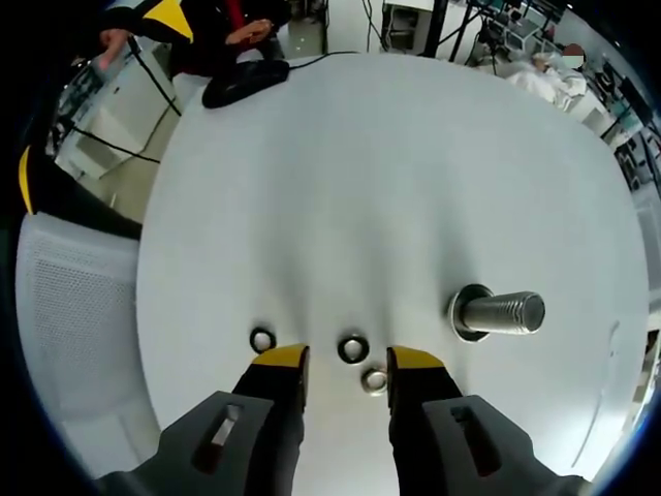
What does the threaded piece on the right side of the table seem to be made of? It seems to be made of shiny metal, probably steel.
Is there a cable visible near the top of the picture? Yes, there is.
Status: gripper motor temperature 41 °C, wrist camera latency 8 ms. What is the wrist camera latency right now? 8 ms.
Need to know the nearer one: the surface at 469,302 or the surface at 359,253. the surface at 469,302
what depth is the surface at 160,216 at
Give it in cm. Round it. about 15 cm
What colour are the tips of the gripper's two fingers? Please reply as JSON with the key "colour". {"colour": "yellow"}
Depth reading at the surface at 462,191? Give it in cm. Round it. about 15 cm
Hey, which is nearer the camera, the surface at 480,295 or the upright steel bolt near 496,311? the upright steel bolt near 496,311
